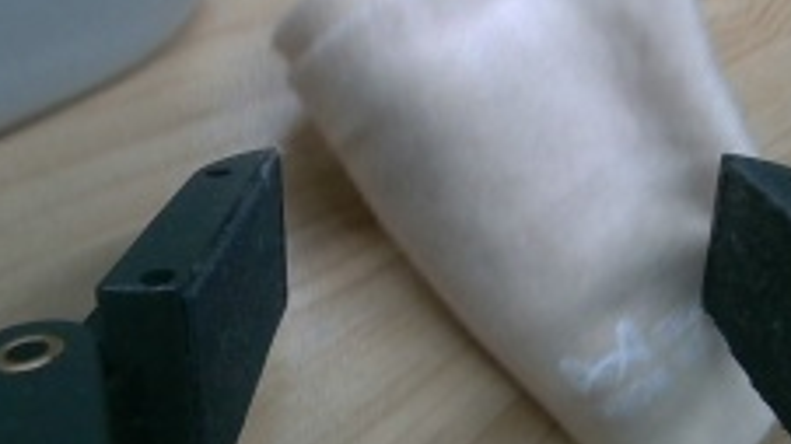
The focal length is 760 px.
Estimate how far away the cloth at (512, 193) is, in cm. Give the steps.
Actual span ~ 5.1 cm
Edges: (390, 234), (738, 118)
Apparent span = sqrt((738 - 390)**2 + (234 - 118)**2) = 367 px
Distance = focal length * actual span / apparent span = 760 * 5.1 / 367 = 10.6 cm
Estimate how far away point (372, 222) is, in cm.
13.0
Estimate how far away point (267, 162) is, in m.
0.094
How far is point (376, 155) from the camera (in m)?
0.102
